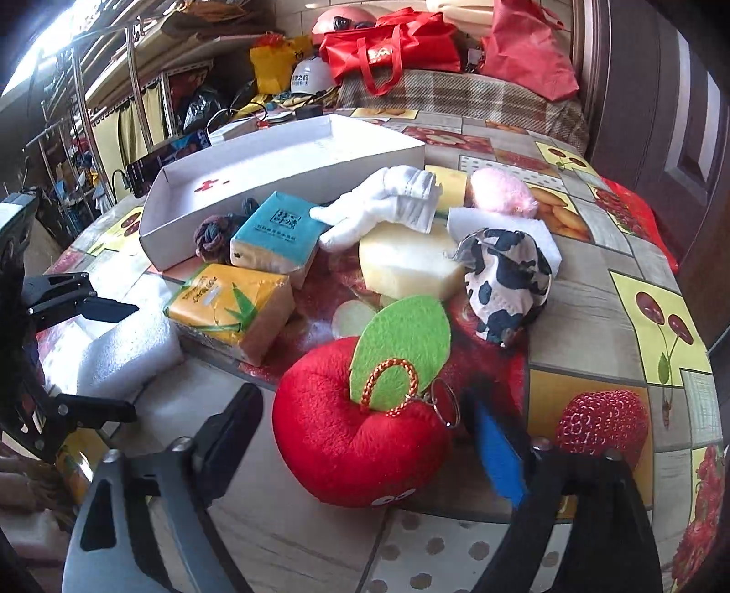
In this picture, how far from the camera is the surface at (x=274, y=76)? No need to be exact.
Roughly 29 inches from the viewpoint.
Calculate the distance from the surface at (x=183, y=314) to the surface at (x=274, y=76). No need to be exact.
I'd say 42 inches.
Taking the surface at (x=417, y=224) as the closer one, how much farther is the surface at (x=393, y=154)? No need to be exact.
It's 3 inches farther away.
